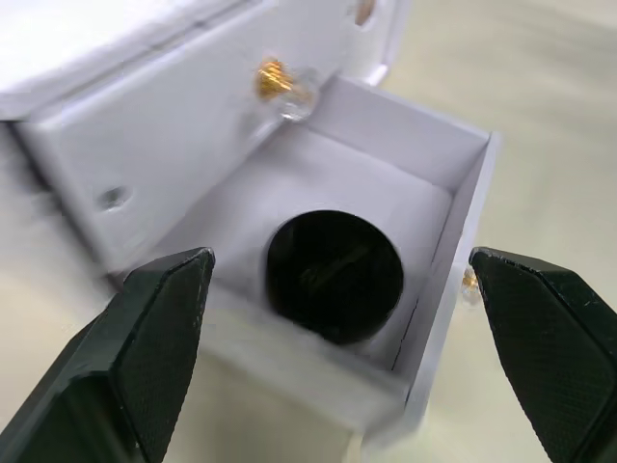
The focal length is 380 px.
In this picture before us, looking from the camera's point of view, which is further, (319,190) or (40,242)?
(319,190)

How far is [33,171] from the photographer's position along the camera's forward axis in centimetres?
7.5

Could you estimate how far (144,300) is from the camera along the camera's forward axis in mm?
66

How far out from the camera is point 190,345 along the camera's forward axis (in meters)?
0.082

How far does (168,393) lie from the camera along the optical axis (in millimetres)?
70

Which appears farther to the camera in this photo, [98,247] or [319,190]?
[319,190]

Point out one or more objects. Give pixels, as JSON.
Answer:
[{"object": "compact", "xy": [335, 275]}]

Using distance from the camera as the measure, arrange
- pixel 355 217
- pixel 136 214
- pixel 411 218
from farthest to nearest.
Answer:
pixel 411 218
pixel 355 217
pixel 136 214

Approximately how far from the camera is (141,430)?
2.40 inches

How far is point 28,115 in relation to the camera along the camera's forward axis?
69mm

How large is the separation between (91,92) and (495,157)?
0.171 m

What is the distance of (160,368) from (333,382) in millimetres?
60

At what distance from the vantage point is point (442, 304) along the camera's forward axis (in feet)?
0.411

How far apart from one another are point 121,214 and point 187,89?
1.41 inches

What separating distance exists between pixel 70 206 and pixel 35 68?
2.8 centimetres

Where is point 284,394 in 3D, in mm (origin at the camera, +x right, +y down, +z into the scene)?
(-9, 59, 135)

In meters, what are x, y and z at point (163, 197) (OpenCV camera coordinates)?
(-0.041, -0.009, 0.106)

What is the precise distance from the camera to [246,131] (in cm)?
12.9
